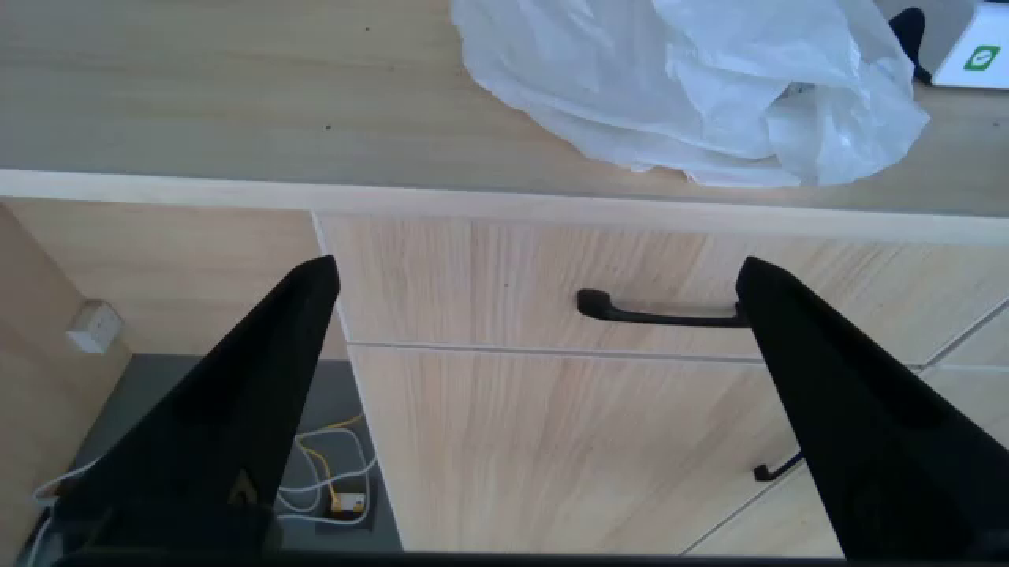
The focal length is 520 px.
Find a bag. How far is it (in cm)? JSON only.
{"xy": [711, 79], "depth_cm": 22.6}
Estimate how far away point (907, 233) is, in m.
0.302
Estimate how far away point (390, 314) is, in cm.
37.4
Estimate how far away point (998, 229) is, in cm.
29.8
